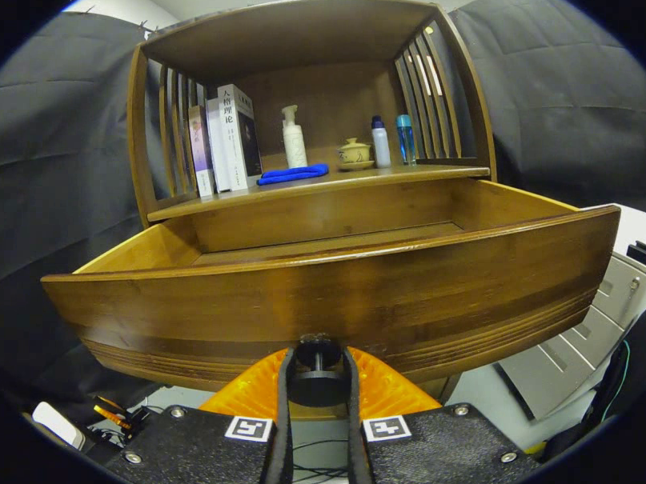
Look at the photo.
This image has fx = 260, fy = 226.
- farther of the white book @ 238,136 and the spot at pixel 370,310: The white book @ 238,136.
- the spot at pixel 442,334 z-depth: 15cm.
- the spot at pixel 379,150 compared to the spot at pixel 240,222, nearer: The spot at pixel 240,222.
